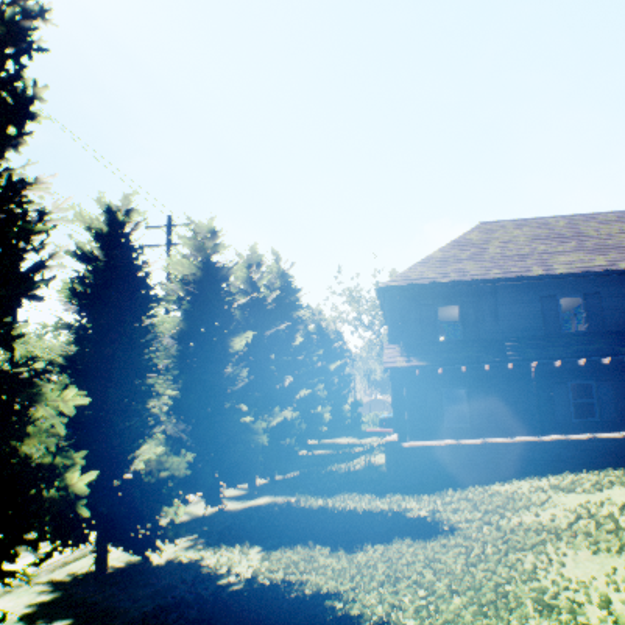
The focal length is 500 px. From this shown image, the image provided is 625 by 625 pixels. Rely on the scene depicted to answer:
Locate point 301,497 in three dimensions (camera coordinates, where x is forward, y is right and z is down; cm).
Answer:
(1703, -30, 631)

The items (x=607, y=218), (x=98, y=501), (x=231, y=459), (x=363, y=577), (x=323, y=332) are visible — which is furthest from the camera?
(x=323, y=332)

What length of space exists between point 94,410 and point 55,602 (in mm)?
3918

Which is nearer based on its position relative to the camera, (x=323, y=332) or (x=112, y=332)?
(x=112, y=332)

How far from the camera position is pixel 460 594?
6.37 m

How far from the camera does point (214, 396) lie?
702 inches

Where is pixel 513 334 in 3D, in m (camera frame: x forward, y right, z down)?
(19.83, 8.33, 0.92)

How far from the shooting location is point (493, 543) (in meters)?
8.20

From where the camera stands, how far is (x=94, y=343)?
40.7ft

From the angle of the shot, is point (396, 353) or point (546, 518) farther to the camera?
point (396, 353)

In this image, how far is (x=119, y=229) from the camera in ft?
42.6

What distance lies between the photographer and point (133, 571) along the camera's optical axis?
12.1 m

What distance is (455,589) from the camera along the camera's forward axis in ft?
21.7

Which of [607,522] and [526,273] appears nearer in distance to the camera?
[607,522]

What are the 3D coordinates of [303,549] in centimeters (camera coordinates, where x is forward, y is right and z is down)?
(1088, -16, 515)

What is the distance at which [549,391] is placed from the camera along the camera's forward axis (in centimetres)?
1917

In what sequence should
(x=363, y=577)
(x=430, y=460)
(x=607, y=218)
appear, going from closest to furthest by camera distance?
(x=363, y=577) → (x=430, y=460) → (x=607, y=218)

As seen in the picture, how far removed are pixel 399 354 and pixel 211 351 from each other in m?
7.40

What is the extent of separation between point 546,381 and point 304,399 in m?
13.7

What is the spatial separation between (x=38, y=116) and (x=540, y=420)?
15808 mm

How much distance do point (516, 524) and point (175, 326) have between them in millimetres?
12369

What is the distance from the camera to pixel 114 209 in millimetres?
13619

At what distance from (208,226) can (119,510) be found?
10304 mm
